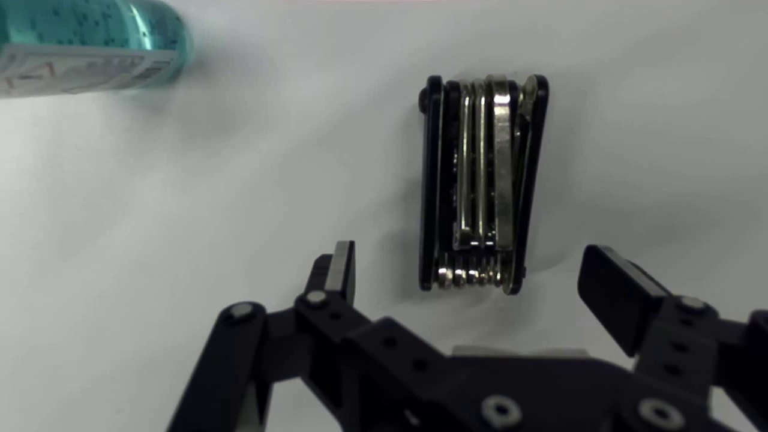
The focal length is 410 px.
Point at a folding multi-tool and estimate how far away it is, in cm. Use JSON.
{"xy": [480, 179], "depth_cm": 15.1}
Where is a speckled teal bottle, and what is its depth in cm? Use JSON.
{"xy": [89, 26], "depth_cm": 11.7}
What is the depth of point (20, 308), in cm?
21.7
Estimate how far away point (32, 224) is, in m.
0.20
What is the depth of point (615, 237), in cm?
18.7
